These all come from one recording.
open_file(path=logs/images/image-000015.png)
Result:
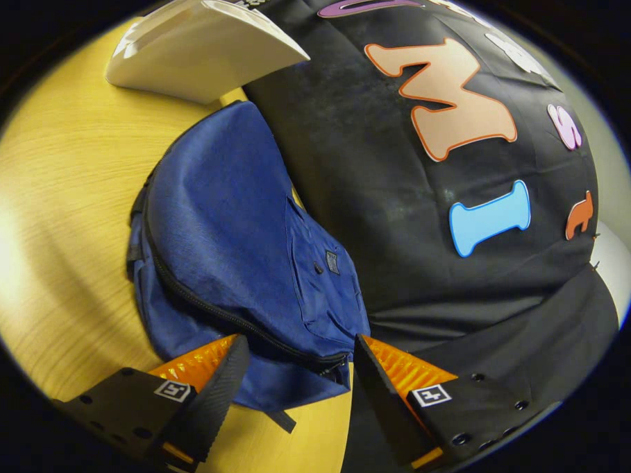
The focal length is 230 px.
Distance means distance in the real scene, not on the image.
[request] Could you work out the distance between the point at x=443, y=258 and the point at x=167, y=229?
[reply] 581 millimetres or so.
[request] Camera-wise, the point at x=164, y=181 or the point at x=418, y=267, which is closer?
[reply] That's the point at x=164, y=181.
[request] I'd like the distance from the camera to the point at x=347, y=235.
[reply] I'd estimate 531 millimetres.
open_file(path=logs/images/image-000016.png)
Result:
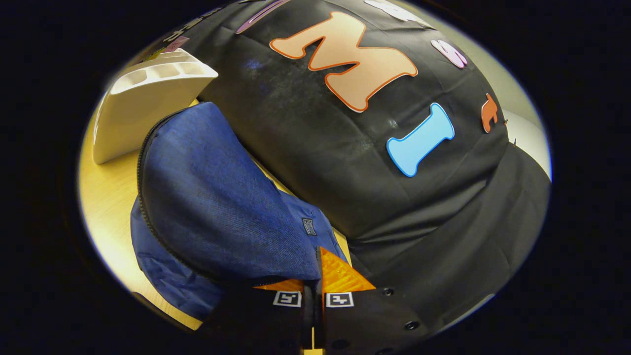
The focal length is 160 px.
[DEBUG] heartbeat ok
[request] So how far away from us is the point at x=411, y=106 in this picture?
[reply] 359 millimetres.
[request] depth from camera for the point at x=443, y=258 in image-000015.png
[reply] 506 millimetres or so.
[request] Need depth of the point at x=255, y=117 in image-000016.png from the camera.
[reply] The camera is 386 millimetres from the point at x=255, y=117 in image-000016.png.
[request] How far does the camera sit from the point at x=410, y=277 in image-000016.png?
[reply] The camera is 515 millimetres from the point at x=410, y=277 in image-000016.png.
